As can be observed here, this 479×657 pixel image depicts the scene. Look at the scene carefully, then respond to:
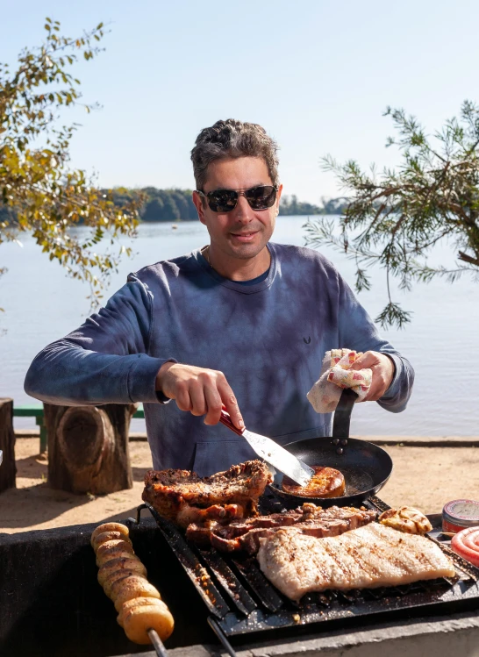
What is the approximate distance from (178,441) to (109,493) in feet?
12.5

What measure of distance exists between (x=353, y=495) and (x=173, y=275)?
1295 mm

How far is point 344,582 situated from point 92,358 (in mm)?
1192

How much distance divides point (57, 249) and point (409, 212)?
12.1 ft

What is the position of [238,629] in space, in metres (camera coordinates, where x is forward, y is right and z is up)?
(1.79, 0.00, -0.73)

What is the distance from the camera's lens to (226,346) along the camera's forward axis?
3.13m

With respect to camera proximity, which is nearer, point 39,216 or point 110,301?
point 110,301

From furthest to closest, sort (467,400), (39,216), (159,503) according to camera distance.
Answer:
(467,400)
(39,216)
(159,503)

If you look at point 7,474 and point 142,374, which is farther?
point 7,474

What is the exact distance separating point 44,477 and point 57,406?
98 cm

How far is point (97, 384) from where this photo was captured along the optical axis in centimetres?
254

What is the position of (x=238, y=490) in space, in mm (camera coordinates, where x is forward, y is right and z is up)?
(2375, -4, -527)

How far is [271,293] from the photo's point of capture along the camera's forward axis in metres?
3.25

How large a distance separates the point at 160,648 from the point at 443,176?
3.22 metres

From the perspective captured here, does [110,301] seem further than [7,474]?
No

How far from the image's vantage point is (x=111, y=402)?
2.58m

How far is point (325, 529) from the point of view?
218 centimetres

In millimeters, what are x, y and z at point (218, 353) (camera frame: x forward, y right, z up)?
(3115, -92, -108)

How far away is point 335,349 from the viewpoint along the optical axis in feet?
10.1

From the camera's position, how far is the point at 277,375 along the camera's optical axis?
3.17 meters

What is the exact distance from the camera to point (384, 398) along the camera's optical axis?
3.07 m

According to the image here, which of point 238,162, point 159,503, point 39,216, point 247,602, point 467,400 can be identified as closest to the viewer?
point 247,602

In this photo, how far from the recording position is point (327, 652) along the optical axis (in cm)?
178
